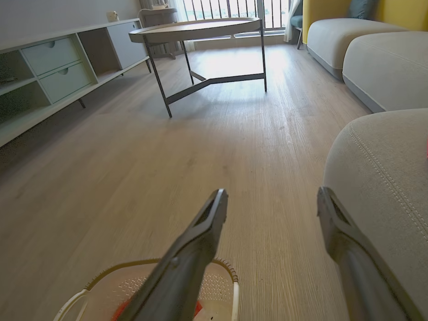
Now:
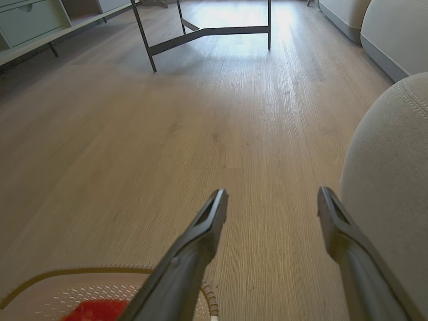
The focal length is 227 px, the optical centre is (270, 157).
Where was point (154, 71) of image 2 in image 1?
[170, 117]
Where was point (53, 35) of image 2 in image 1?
[84, 91]
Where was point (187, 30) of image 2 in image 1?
[195, 81]
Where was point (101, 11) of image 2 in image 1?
[121, 68]
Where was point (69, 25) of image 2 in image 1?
[96, 82]
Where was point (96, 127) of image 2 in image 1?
[126, 166]
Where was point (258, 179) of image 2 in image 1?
[261, 199]
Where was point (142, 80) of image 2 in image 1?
[160, 125]
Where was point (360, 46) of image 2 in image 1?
[343, 83]
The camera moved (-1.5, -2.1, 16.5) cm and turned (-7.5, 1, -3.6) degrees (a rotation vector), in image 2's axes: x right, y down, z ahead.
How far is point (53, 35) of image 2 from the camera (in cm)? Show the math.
Same point in image 1: (84, 91)
Lens distortion: too large to triangulate
Depth by eye ≈ 115.3 cm
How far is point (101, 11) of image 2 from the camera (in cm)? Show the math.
Same point in image 1: (121, 68)
Lens distortion: too large to triangulate
Depth by eye ≈ 150.6 cm
